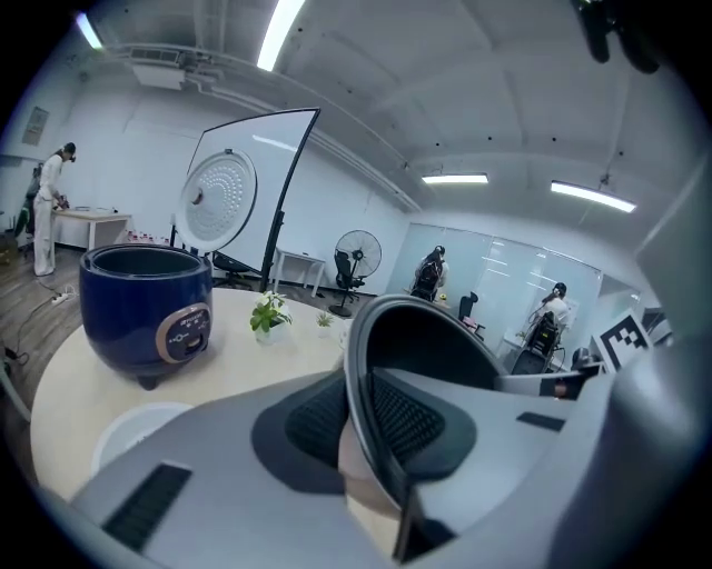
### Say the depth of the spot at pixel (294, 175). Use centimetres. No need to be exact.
Maybe 260 centimetres.

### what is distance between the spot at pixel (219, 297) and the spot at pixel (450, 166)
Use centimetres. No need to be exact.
The distance is about 435 centimetres.

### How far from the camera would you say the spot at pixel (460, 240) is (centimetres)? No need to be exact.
Around 326 centimetres.

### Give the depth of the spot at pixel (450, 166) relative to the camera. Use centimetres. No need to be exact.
It's about 288 centimetres away.

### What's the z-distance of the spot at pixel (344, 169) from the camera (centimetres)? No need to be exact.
Maybe 307 centimetres.

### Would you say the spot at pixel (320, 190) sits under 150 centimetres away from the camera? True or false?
False.

